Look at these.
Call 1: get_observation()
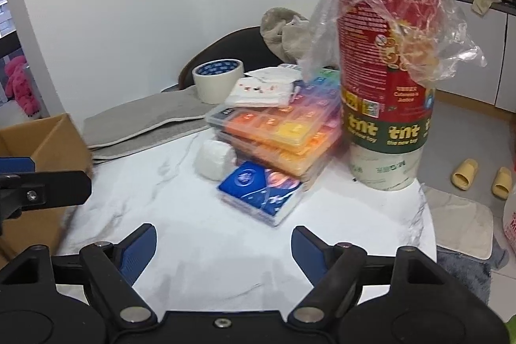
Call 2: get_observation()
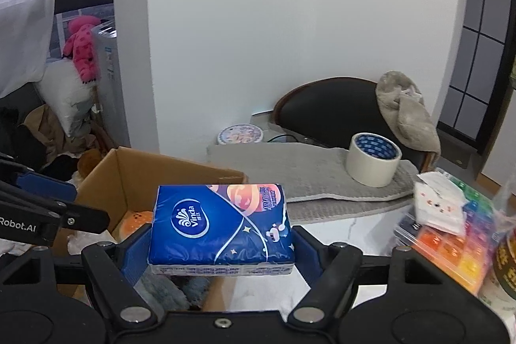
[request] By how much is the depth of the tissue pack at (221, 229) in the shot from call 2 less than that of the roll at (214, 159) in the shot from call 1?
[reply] 7.5 inches.
